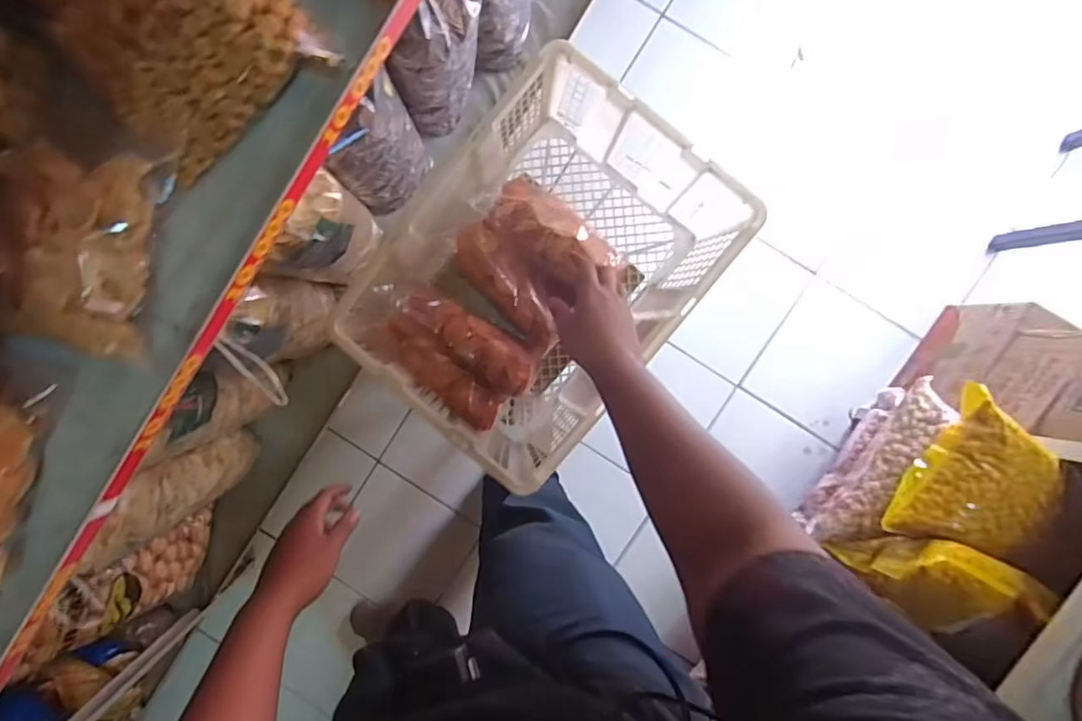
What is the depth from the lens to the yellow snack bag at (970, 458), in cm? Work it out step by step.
Opposite edges: (985, 385), (885, 531)
Actual size parallel to the image plane ≈ 26.2 cm
Size in pixels = sqrt((985 - 885)^2 + (531 - 385)^2) = 177 px
Focal length ≈ 580 px
Distance = focal length * actual size / size in pixels = 580 * 26.2 / 177 = 85.9 cm
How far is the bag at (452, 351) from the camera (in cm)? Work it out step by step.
Opposite edges: (408, 298), (522, 394)
Actual size parallel to the image plane ≈ 21.0 cm
Size in pixels = sqrt((522 - 408)^2 + (394 - 298)^2) = 149 px
Distance = focal length * actual size / size in pixels = 580 * 21.0 / 149 = 81.7 cm
